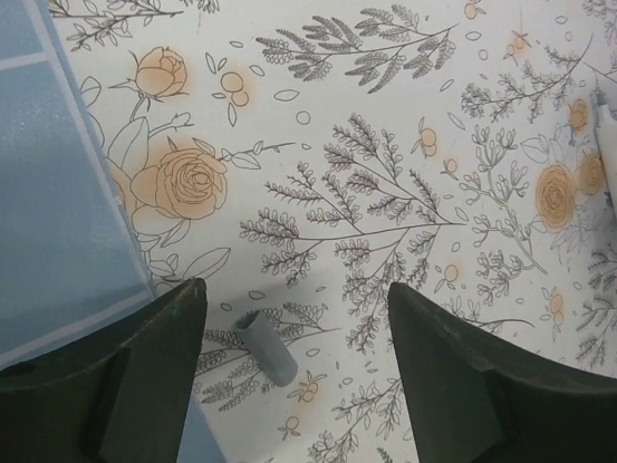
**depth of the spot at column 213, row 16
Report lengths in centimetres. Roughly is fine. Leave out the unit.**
16

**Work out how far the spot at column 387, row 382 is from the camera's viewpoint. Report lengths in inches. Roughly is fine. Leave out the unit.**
8

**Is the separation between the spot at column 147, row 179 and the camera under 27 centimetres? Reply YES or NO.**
YES.

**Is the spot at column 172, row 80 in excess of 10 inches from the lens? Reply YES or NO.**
NO.

